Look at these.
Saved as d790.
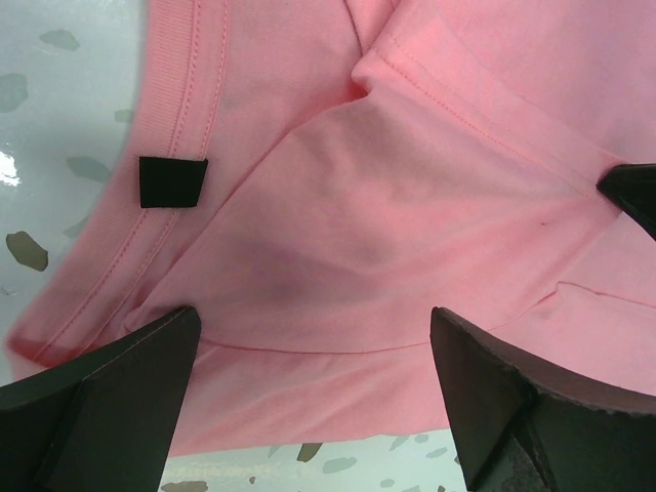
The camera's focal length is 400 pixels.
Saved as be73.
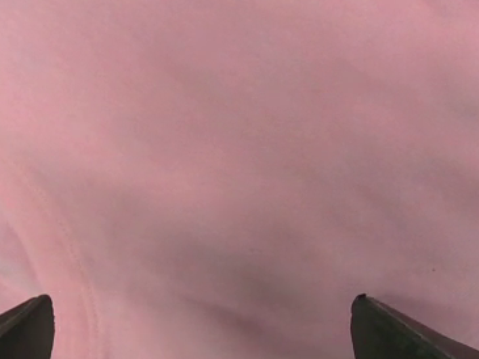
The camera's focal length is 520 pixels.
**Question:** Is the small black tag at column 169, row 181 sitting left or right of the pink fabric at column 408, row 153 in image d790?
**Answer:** left

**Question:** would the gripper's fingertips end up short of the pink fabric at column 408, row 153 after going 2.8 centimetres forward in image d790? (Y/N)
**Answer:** Y

